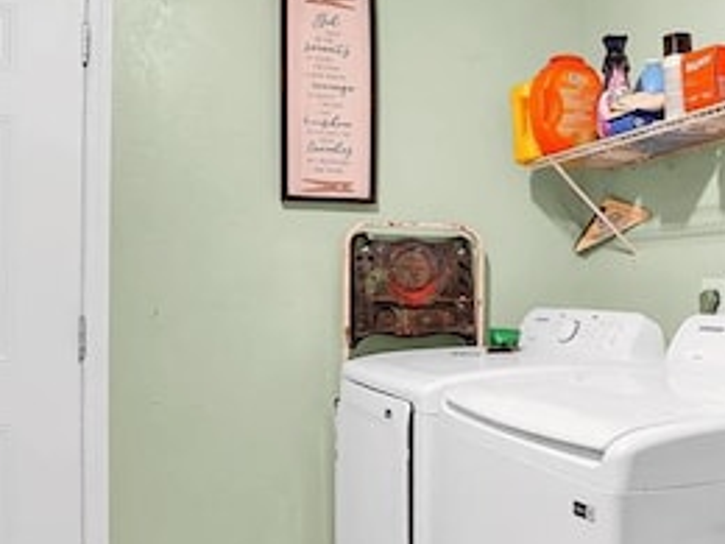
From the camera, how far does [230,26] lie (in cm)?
259

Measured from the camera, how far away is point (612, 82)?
2213 millimetres

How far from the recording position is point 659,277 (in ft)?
7.87

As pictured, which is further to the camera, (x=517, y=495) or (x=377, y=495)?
(x=377, y=495)

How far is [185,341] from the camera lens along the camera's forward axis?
2.54 m

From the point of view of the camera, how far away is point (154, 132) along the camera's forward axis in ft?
8.31

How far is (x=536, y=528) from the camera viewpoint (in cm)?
129

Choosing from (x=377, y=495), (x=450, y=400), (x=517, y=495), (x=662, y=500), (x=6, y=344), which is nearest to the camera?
(x=662, y=500)

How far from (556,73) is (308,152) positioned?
2.49 ft

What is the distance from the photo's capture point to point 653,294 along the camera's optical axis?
2.42 metres

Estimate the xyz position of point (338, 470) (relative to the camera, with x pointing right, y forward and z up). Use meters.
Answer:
(-0.05, 2.50, -0.57)

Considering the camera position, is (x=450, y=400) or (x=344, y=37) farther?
(x=344, y=37)

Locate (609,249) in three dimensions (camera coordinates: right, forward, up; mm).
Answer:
(794, 2663, 72)

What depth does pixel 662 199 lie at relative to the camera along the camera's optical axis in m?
2.40

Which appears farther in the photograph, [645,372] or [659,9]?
[659,9]

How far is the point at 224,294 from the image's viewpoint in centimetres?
256

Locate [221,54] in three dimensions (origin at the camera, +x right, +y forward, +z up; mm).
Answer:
(-373, 2580, 610)

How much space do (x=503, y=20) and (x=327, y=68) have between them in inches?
24.1

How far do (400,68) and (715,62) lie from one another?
1.14 meters

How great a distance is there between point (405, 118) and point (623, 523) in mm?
1805

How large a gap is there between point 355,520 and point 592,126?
4.20ft

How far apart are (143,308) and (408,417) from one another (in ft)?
3.13

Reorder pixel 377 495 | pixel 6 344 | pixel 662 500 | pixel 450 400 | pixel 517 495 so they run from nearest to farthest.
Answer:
pixel 662 500
pixel 517 495
pixel 450 400
pixel 377 495
pixel 6 344
